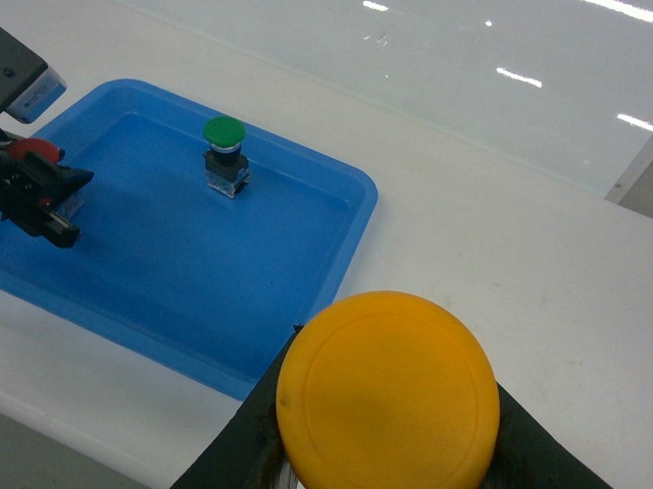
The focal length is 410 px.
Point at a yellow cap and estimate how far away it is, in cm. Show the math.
Location: (389, 396)
Edge pixels: (278, 390), (496, 390)
Apparent span = 496 - 278 = 218 px
Real span ≈ 3.6 cm
Depth = focal length × real span / apparent span = 410 × 3.6 / 218 = 6.8 cm
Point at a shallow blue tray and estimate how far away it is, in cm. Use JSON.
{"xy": [198, 279], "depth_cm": 35.6}
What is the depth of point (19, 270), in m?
0.333
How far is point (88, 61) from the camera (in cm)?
49.7
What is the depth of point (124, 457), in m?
0.281
